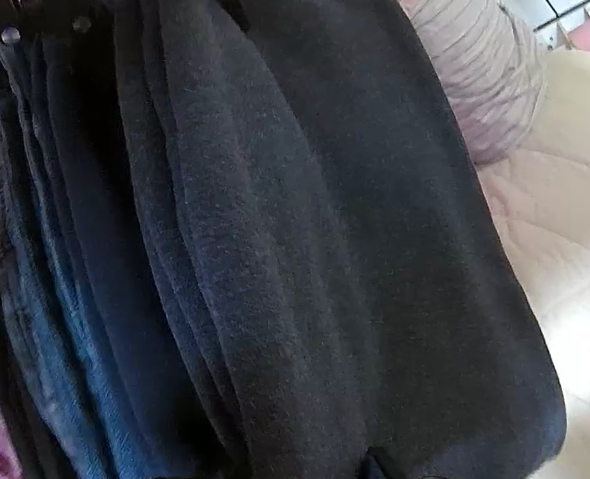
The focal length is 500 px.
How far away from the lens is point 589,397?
0.364m

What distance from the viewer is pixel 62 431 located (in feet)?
0.705

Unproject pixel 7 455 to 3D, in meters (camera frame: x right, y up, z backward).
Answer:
(-0.158, -0.109, -0.223)

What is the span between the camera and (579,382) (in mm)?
385

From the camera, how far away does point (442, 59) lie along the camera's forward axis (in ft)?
2.479

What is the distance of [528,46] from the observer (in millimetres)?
910

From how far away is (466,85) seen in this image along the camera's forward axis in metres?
0.775

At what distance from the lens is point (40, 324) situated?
215 mm

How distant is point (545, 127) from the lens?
0.793m

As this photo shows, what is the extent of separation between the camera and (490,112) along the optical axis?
0.793m
